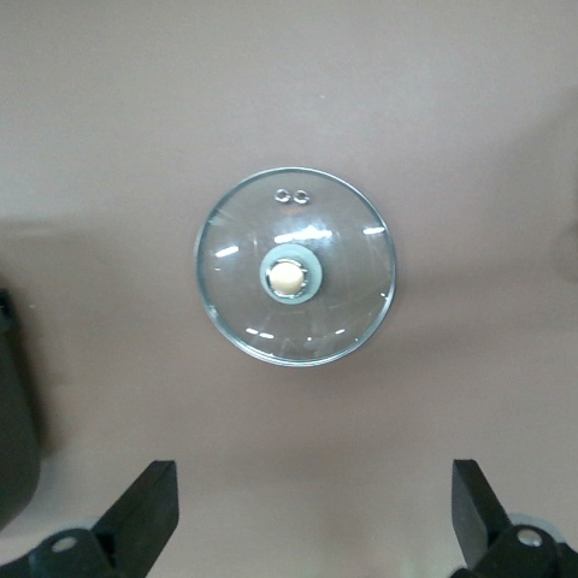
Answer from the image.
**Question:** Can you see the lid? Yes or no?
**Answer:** Yes

